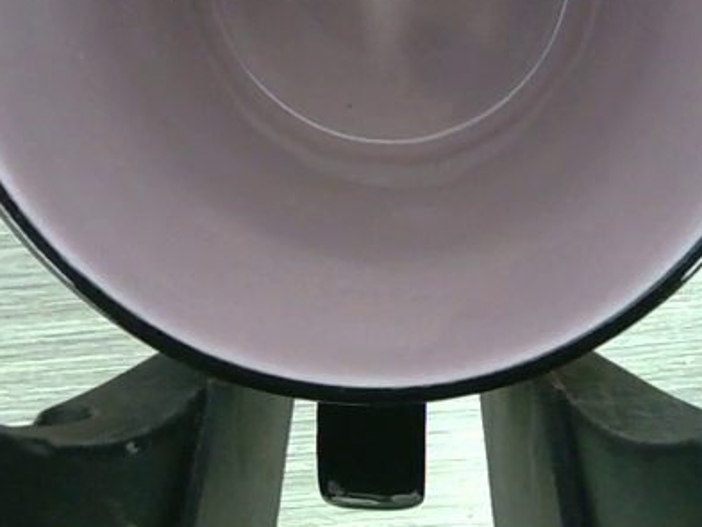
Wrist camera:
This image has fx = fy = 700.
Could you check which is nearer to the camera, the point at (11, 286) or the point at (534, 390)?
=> the point at (534, 390)
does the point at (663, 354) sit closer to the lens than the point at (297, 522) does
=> yep
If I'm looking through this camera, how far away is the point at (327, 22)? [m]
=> 0.137m
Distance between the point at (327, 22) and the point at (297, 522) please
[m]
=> 0.156m
